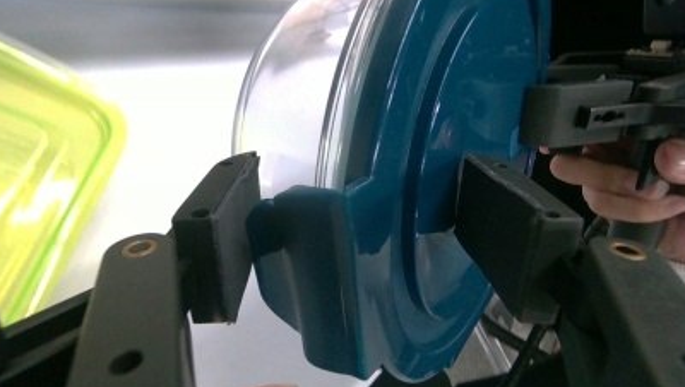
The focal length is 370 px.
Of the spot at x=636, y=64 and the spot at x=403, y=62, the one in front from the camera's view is the spot at x=403, y=62.
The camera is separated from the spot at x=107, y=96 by eight inches.
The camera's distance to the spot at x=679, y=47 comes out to seven inches.
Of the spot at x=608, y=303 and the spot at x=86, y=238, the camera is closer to the spot at x=608, y=303.
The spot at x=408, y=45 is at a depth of three inches.
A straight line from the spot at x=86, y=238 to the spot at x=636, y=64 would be twelve inches long.
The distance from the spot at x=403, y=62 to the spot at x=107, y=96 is eight inches.
